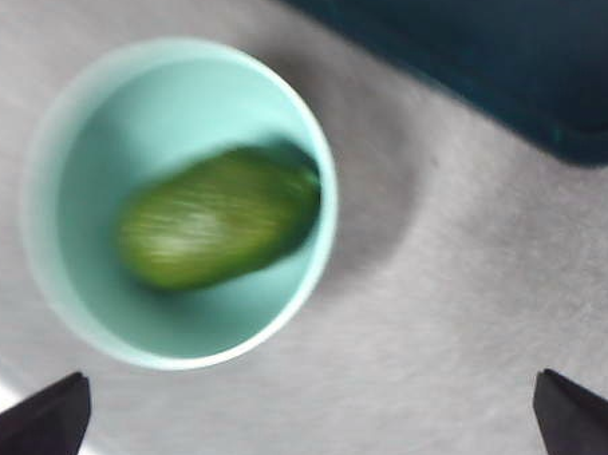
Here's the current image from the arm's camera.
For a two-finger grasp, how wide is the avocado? 4.7 cm
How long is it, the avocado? 8.3 cm
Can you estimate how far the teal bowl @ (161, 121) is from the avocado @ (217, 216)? 5.9 cm
